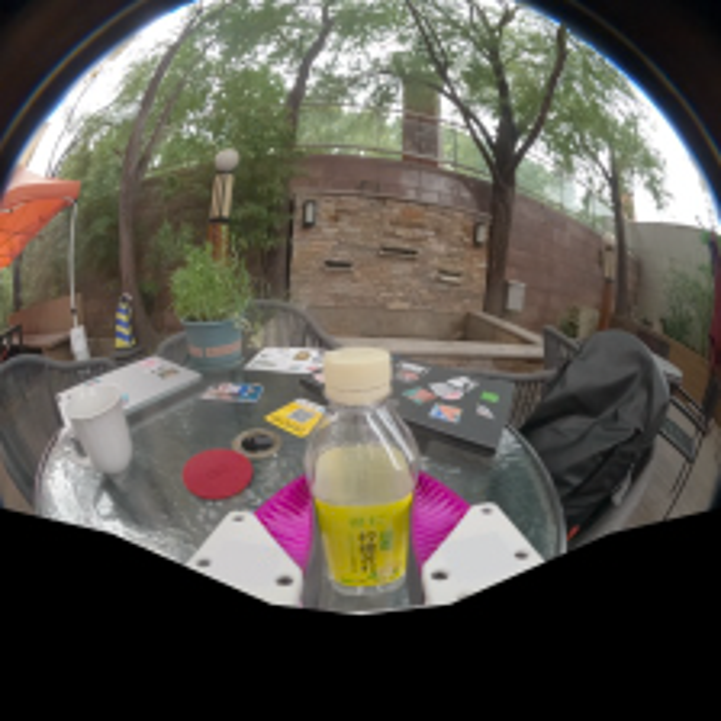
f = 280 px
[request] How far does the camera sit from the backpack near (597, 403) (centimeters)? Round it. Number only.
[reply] 39
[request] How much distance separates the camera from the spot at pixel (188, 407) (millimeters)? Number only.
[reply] 399
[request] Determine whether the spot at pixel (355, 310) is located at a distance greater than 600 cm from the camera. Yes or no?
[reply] no
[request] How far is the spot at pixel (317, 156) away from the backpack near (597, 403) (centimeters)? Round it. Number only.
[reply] 373
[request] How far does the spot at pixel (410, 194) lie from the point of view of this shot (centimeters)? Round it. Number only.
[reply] 310
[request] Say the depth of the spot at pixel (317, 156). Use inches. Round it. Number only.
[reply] 111
